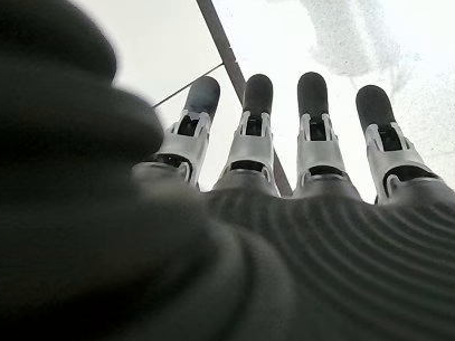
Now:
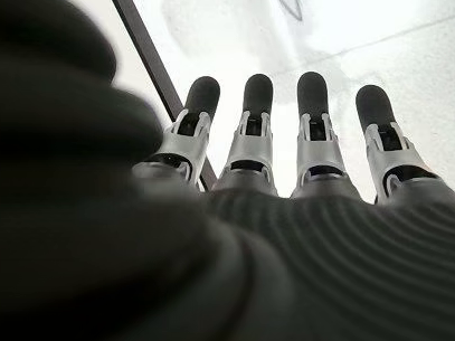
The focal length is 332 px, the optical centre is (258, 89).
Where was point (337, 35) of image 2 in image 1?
[452, 133]
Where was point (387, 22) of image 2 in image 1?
out of view
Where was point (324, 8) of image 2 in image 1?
[440, 108]
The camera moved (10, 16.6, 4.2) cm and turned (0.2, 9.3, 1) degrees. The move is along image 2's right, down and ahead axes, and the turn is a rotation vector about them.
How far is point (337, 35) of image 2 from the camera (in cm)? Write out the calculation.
Match in image 1: (452, 133)
Lens distortion: small
With the camera's turn undone = (452, 133) rotated by (-0.2, -9.3, -1) degrees = (386, 128)
Parallax in y = 128 − 35 = 93 px
Pixels from centre = 128 − 89 = 39 px
Depth = (focal length × move down − pixels from centre × move ahead) ÷ parallax = (332 × 16.6 − 39 × 4.2) ÷ 93 = (5511.2 − 163.8) ÷ 93 = 5347.4 ÷ 93 = 57.5 cm
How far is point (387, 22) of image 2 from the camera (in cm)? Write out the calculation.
Match in image 1: out of view, so can't triangulate
Depth ≈ 54.5 cm
